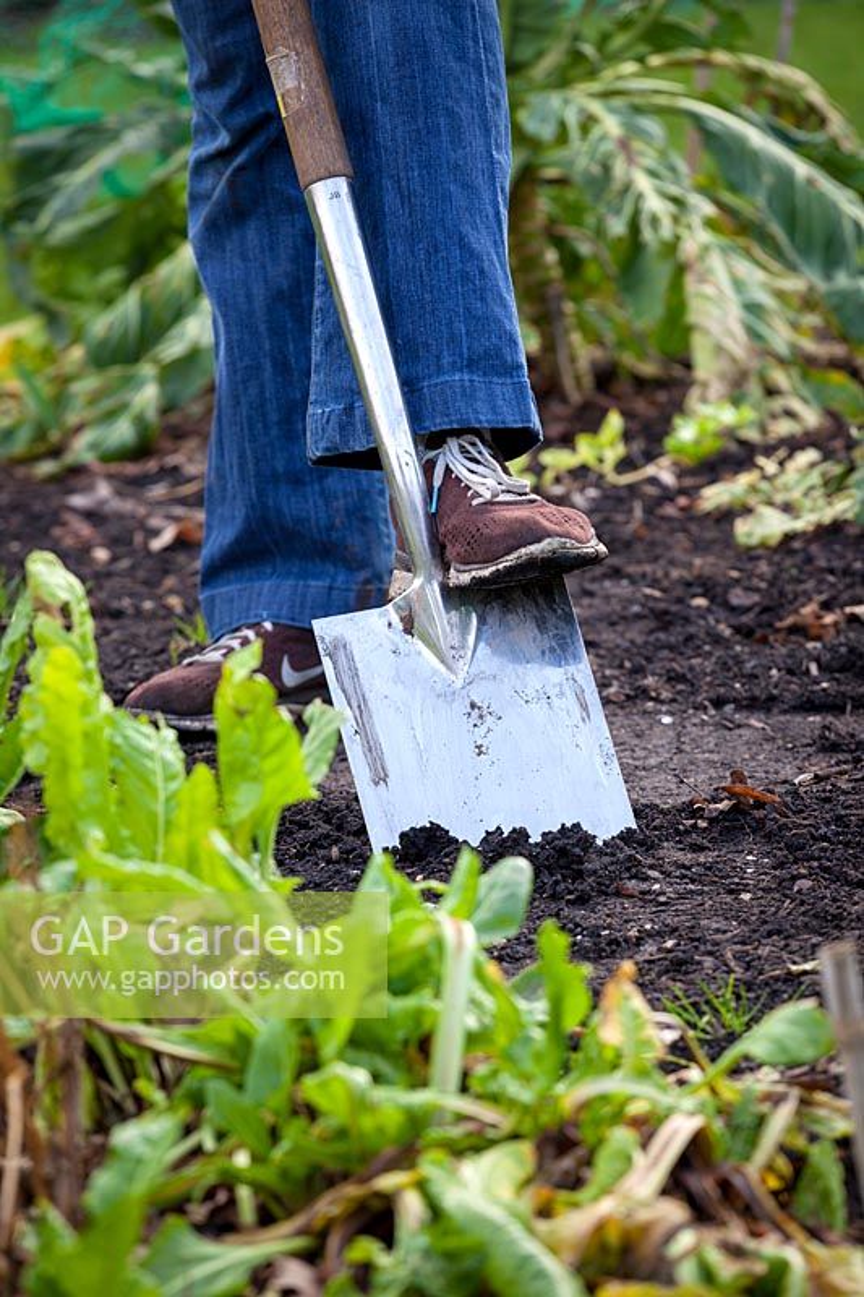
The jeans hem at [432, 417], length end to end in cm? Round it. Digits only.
21
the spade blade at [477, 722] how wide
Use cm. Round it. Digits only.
21
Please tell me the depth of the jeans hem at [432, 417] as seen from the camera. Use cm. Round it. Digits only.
209
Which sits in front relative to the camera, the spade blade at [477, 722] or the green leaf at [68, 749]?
green leaf
